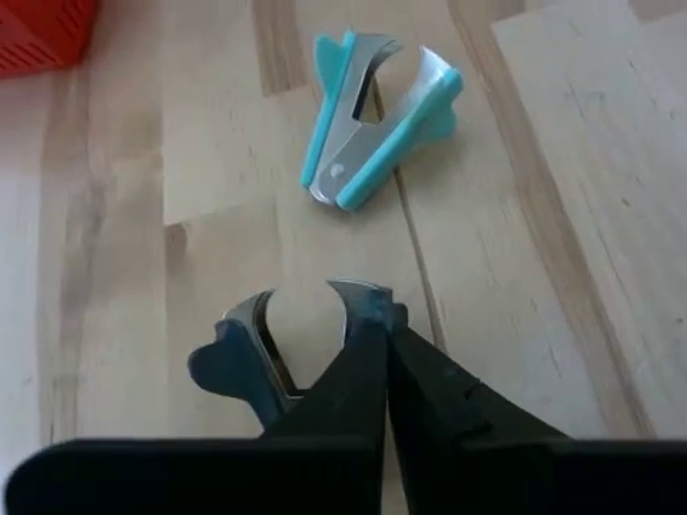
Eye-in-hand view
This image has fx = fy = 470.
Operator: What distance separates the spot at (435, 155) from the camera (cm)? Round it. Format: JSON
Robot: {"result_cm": 15}
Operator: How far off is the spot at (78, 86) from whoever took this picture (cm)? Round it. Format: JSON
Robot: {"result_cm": 21}
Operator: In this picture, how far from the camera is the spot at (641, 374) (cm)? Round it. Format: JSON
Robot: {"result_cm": 12}
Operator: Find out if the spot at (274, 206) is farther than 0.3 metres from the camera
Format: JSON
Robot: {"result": false}
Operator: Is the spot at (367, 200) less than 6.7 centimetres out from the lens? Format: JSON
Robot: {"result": false}
